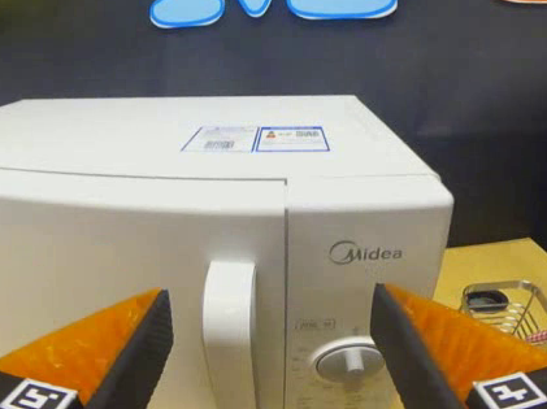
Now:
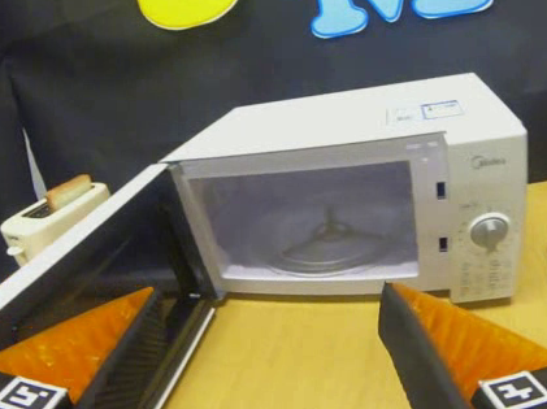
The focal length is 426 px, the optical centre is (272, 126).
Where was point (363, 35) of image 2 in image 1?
[214, 29]
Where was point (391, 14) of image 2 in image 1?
[256, 7]
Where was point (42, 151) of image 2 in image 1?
out of view
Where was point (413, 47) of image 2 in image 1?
[280, 53]
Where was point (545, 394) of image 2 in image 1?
on the gripper
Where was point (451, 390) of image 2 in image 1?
on the gripper
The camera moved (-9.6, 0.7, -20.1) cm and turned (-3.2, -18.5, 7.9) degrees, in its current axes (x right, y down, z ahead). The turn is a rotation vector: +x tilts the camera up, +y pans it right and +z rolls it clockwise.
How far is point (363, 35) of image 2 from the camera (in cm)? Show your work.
Match in image 1: (214, 29)
Lens distortion: too large to triangulate
Depth ≈ 78.4 cm
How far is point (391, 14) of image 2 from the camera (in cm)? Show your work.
Match in image 1: (256, 7)
Lens distortion: too large to triangulate
Depth ≈ 75.2 cm
